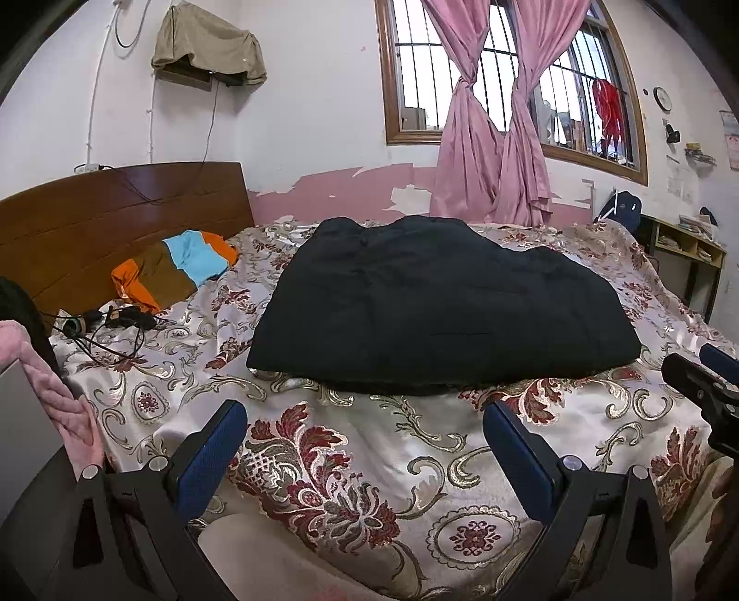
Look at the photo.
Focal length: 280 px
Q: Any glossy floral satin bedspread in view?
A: yep
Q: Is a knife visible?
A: nope
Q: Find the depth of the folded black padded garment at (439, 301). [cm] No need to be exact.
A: Approximately 29 cm.
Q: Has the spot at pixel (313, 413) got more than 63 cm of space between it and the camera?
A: nope
